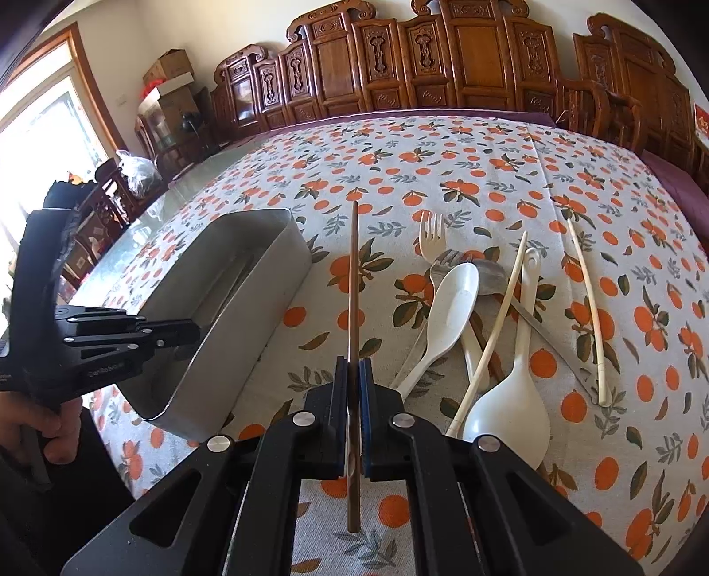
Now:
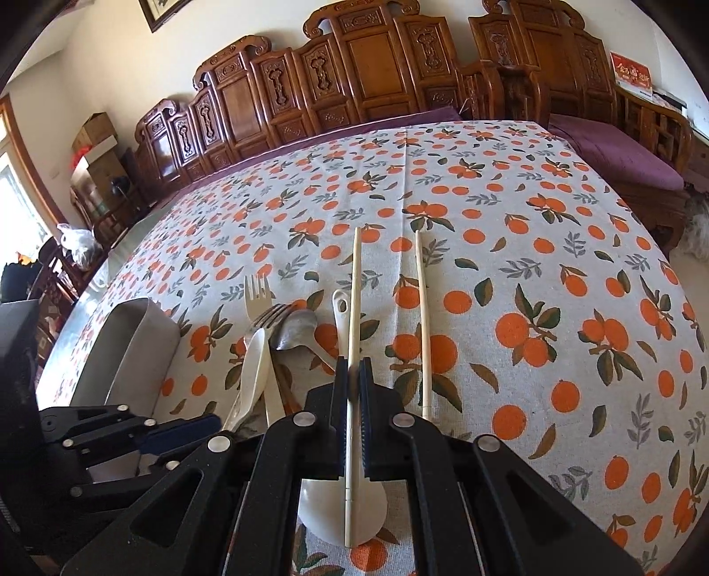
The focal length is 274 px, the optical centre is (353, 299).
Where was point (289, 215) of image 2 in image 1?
[433, 171]
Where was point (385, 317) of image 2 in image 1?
[560, 284]
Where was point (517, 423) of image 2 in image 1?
[649, 390]
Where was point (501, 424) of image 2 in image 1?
[642, 388]
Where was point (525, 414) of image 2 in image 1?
[653, 385]
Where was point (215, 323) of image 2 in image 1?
[366, 255]
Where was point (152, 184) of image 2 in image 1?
[225, 126]
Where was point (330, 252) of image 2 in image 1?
[494, 215]
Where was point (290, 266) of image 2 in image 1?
[452, 217]
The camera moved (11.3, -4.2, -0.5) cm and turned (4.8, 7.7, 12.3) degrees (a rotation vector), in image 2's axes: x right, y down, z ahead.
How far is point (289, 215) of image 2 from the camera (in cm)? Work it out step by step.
Match in image 1: (433, 171)
Lens distortion: too large to triangulate
Estimated depth ≈ 35.1 cm
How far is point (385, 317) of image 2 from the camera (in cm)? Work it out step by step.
Match in image 1: (560, 284)
Lens distortion: too large to triangulate
Estimated depth ≈ 20.1 cm
